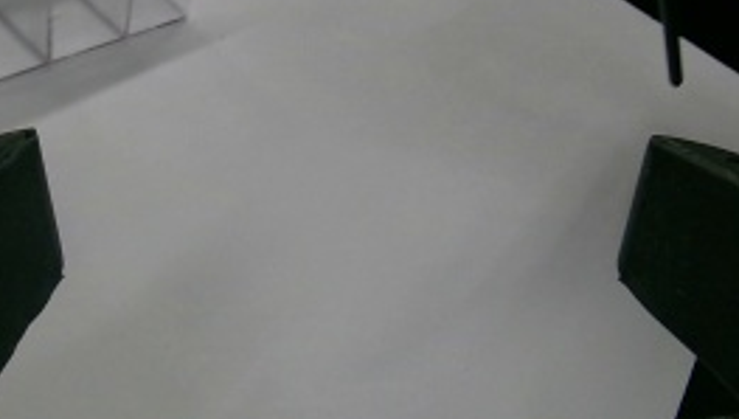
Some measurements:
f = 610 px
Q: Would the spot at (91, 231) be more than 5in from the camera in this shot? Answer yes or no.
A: Yes.
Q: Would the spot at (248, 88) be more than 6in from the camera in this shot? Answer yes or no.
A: Yes.
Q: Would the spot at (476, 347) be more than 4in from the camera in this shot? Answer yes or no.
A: Yes.
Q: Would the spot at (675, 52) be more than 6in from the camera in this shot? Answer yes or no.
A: Yes.
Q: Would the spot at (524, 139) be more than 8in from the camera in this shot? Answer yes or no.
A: Yes.
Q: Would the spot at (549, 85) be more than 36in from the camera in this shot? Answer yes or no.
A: No.
